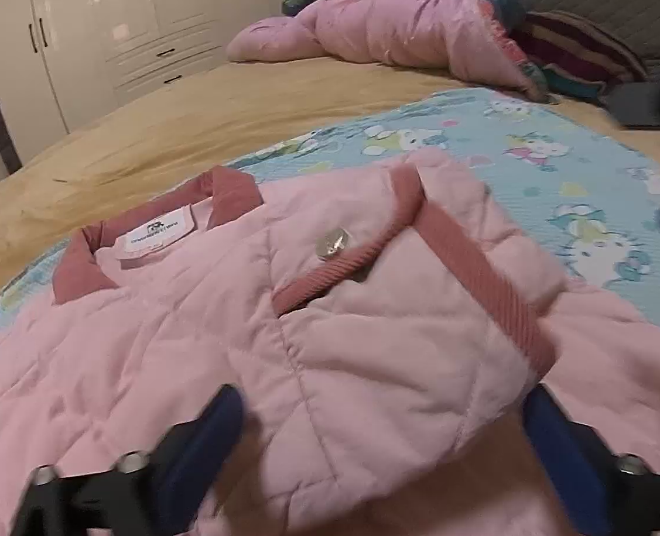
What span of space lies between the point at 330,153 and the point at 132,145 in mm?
528

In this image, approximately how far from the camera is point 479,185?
262 millimetres

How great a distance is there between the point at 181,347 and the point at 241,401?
0.052 meters

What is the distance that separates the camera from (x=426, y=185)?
0.261 metres

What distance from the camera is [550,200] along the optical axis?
315 millimetres

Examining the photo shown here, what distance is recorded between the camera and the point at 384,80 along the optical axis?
2.393 feet

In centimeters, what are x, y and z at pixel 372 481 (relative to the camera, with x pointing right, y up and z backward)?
(1.2, -7.0, -10.3)

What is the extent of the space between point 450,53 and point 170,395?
0.781 meters

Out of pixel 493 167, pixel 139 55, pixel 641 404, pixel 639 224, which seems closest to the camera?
pixel 641 404

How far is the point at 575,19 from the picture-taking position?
52.2 cm

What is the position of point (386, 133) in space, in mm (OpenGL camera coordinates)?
(74, 186, -470)

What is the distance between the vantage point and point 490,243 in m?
0.225

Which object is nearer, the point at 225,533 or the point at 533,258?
the point at 225,533

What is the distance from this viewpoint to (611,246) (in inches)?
9.89

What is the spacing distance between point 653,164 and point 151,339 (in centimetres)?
62.6

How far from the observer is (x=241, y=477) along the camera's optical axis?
10.8 centimetres

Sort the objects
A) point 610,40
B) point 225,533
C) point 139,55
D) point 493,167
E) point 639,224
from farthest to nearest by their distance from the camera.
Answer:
point 139,55 → point 610,40 → point 493,167 → point 639,224 → point 225,533

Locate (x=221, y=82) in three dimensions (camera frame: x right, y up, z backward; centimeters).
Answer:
(-38.2, 62.1, -106.3)

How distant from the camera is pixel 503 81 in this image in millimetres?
598

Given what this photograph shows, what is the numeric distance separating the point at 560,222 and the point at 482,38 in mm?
463

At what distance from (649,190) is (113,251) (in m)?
0.623

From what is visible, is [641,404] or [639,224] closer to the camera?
[641,404]

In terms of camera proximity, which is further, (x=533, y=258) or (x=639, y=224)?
(x=639, y=224)
